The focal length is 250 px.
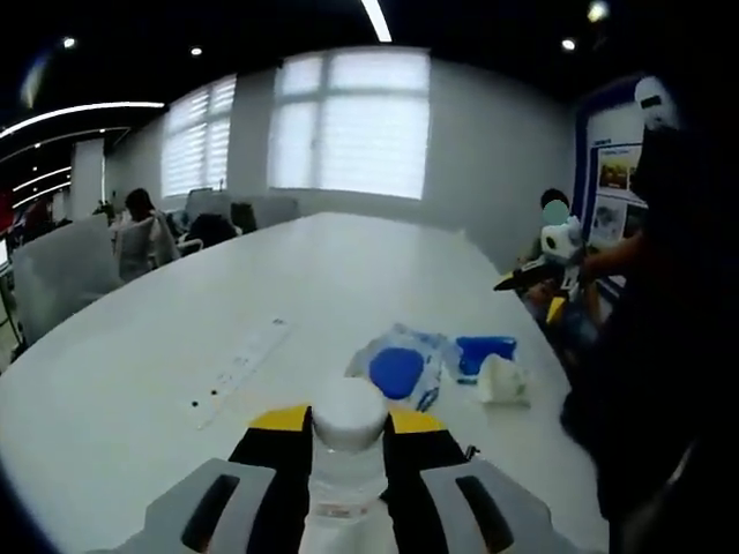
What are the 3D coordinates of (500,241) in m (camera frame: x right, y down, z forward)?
(1.286, -0.463, 1.938)

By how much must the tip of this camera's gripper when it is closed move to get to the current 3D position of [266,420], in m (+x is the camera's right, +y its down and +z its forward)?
(-0.036, 0.002, -0.038)

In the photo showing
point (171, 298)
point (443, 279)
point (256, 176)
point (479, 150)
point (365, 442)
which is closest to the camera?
point (365, 442)

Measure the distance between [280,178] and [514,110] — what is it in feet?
7.941

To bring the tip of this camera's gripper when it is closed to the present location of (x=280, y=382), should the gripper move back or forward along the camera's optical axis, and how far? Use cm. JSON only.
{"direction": "forward", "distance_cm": 20.3}

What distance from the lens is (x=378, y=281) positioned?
0.679m

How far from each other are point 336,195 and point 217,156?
1.681 m

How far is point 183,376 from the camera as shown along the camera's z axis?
296 mm

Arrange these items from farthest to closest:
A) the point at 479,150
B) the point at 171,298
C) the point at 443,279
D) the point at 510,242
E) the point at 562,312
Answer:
the point at 510,242 → the point at 479,150 → the point at 443,279 → the point at 171,298 → the point at 562,312

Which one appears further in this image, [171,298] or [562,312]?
[171,298]

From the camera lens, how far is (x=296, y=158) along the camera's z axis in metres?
2.120

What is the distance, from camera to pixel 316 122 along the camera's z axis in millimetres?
1927

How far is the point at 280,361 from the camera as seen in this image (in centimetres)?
36.5

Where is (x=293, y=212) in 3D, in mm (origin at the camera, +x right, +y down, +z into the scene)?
(-667, -804, 2326)

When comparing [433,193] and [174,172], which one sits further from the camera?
[174,172]

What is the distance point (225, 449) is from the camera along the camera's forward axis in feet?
0.698

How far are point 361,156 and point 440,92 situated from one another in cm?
99.0

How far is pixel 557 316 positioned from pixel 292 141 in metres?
2.547

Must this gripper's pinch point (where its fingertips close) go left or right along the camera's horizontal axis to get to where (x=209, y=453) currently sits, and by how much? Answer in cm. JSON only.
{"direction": "left", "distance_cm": 17.5}

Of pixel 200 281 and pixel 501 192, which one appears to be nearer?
pixel 200 281

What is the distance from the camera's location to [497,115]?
4.896ft

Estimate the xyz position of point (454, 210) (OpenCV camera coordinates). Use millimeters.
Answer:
(834, -722, 1961)

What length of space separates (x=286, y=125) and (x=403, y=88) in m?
1.204

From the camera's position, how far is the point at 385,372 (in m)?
0.347

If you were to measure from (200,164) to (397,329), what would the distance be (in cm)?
333.9

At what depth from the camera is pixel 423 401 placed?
0.307 metres

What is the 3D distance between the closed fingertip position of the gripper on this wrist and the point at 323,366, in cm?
25.9
